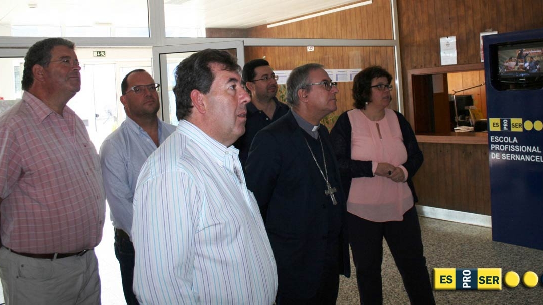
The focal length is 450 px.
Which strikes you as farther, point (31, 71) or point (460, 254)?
point (460, 254)

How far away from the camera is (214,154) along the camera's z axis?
1.36 m

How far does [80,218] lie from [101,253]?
11.2 feet

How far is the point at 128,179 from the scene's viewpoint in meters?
2.39

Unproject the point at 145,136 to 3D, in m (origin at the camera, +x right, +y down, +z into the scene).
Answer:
(-0.71, -0.09, 2.51)

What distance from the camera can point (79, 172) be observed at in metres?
2.11

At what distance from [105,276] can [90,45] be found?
7.42ft

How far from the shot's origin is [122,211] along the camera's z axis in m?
2.32

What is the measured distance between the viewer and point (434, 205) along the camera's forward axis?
6062mm

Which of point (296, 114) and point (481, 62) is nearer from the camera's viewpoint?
point (296, 114)

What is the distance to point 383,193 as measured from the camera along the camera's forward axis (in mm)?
2801

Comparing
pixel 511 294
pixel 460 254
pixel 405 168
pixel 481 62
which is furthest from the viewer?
pixel 481 62

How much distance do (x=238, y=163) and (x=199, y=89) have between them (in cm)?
28

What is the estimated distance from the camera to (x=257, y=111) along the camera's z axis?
11.1ft

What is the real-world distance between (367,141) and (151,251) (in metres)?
1.99

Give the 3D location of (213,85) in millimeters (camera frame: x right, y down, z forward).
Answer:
(-181, -208, 1392)

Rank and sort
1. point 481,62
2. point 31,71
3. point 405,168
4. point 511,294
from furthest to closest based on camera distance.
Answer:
point 481,62 → point 511,294 → point 405,168 → point 31,71

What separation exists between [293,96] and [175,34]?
2800mm

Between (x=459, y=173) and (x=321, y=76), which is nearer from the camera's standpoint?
(x=321, y=76)

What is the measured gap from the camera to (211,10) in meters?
5.06

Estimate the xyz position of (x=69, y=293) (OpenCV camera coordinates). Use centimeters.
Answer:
(-92, 64, 203)

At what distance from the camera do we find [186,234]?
119 cm

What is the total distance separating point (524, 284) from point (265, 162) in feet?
8.86
